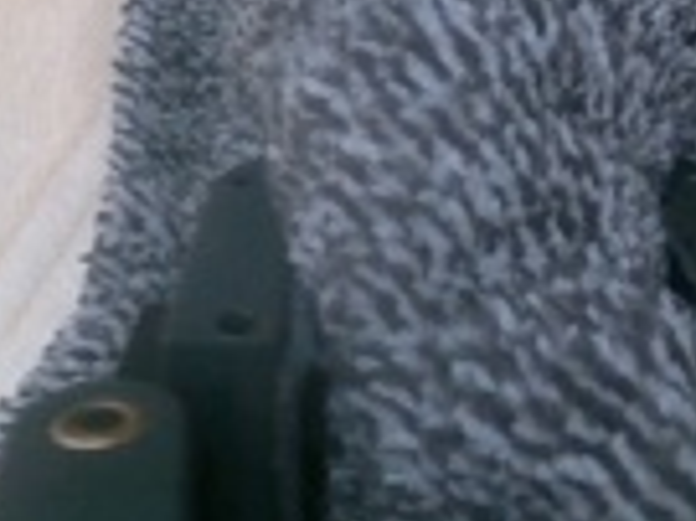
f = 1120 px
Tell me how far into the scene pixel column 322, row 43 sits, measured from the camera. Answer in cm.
Roughly 8.3 cm.
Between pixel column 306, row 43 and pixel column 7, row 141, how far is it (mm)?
Roughly 57 mm.
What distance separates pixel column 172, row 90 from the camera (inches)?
Roughly 4.2 in.
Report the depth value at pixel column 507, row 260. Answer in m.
Roughly 0.076 m.
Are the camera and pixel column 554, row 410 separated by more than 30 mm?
Yes.
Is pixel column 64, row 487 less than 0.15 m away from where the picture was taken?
Yes.
